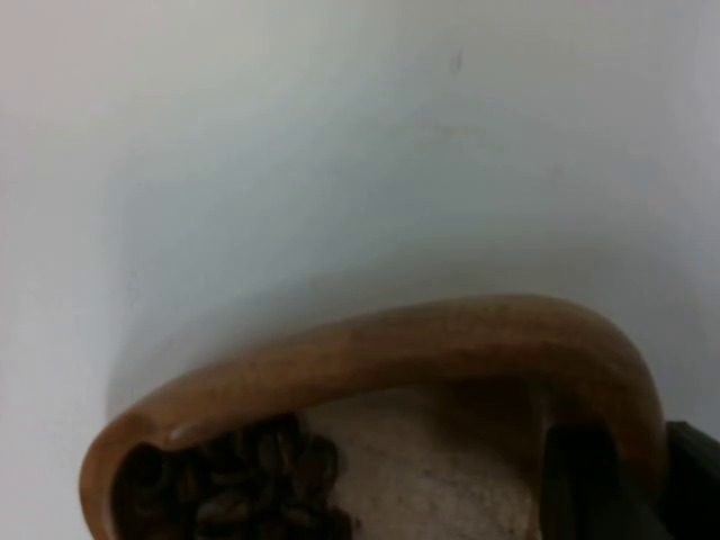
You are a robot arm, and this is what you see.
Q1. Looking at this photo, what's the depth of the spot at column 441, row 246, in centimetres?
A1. 14.2 centimetres

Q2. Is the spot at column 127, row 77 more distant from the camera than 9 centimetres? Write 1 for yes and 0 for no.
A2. 1

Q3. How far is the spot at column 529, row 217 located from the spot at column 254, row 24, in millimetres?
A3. 68 millimetres

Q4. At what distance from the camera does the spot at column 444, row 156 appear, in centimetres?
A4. 14.0 centimetres

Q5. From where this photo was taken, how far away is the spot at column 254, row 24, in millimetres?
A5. 138 millimetres

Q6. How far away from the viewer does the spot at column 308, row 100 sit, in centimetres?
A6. 13.9 centimetres

